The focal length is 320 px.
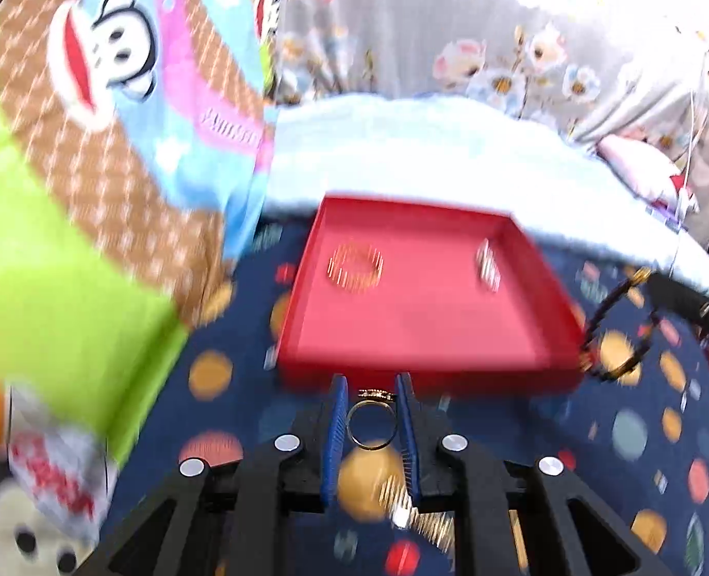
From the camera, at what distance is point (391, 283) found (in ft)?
1.044

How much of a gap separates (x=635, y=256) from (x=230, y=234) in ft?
2.024

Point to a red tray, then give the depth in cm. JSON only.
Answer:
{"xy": [422, 336], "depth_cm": 26.7}

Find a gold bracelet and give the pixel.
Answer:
(357, 268)

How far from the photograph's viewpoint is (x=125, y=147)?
0.818 feet

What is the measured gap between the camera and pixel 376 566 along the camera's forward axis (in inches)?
5.06

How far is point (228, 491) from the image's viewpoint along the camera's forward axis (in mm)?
63

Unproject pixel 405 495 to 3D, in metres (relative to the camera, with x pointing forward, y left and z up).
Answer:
(0.162, -0.030, -0.126)

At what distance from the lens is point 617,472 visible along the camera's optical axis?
0.156 metres

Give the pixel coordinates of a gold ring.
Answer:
[371, 424]

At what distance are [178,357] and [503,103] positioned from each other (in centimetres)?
121.4

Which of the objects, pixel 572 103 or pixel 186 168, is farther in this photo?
pixel 572 103

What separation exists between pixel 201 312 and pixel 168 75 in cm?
37.3

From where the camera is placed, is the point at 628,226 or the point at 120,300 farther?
the point at 628,226

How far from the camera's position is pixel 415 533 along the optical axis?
14.5 cm

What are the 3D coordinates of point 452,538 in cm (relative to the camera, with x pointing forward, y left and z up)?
(14.0, -5.7, -15.1)

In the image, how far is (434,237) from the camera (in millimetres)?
387

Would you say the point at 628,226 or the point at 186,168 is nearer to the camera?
the point at 186,168

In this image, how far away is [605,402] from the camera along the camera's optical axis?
20.7 cm

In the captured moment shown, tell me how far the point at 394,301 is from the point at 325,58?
0.997 meters
